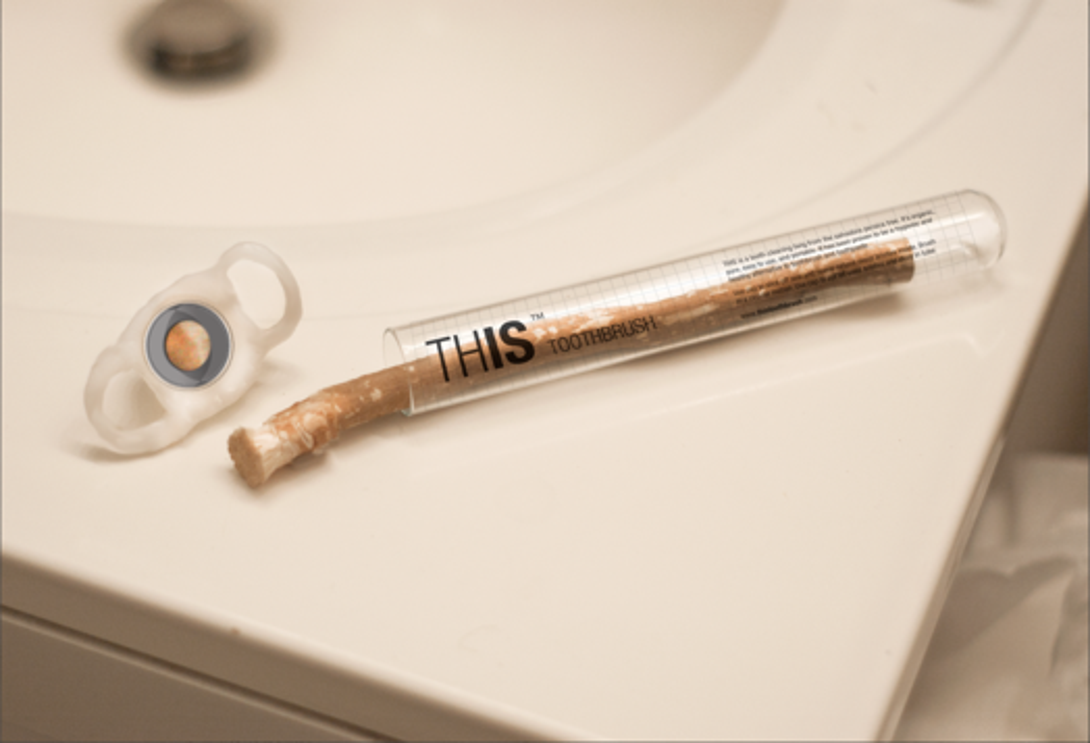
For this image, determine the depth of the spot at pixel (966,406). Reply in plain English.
The spot at pixel (966,406) has a depth from the camera of 33.3 centimeters.
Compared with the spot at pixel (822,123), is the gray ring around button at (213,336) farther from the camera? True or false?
False
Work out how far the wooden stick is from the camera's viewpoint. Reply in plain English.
The wooden stick appears at a camera distance of 34.1 centimeters.
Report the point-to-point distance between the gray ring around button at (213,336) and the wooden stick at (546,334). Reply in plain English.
The distance separating the gray ring around button at (213,336) and the wooden stick at (546,334) is roughly 7.4 centimeters.
